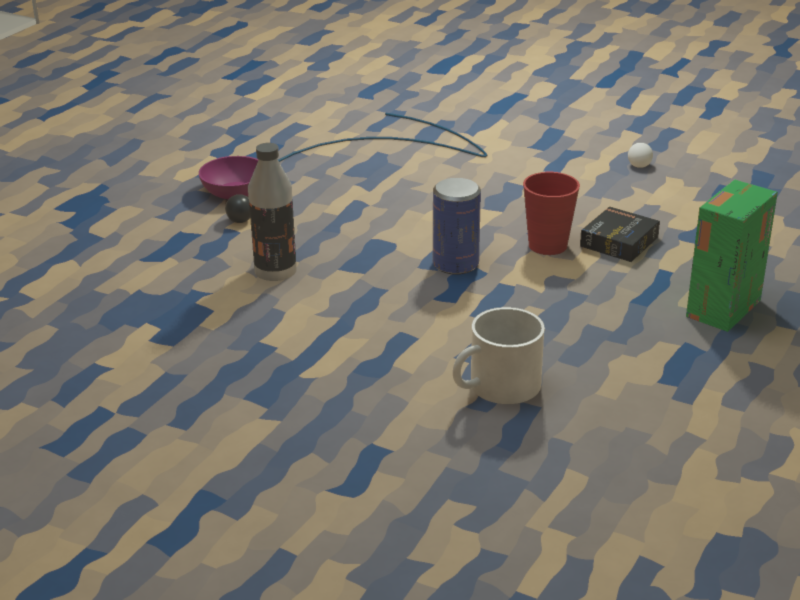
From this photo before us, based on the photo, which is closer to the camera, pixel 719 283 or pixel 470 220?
pixel 719 283

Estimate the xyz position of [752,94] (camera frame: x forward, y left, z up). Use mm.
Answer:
(2369, -637, 371)

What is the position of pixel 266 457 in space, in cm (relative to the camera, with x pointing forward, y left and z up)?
(149.5, 15.2, -18.0)

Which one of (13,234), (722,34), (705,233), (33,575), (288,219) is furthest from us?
(722,34)

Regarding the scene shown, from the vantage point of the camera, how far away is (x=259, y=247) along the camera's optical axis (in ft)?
5.93

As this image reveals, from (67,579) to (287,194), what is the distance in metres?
0.64

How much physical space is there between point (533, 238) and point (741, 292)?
0.32m

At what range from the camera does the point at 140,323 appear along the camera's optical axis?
5.704ft

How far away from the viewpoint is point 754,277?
172.0 centimetres

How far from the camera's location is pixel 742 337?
1.70 m

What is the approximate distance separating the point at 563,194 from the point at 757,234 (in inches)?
12.43

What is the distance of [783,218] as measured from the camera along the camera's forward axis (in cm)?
196.9

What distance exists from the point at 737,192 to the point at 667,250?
222mm

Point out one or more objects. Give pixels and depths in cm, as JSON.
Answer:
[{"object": "ball", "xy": [640, 155], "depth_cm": 209.4}, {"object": "bowl", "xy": [228, 175], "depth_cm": 208.4}]

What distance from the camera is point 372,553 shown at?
135.9cm

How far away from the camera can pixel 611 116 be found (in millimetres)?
2293

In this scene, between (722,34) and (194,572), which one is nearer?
(194,572)

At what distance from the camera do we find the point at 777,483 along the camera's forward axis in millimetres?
1447
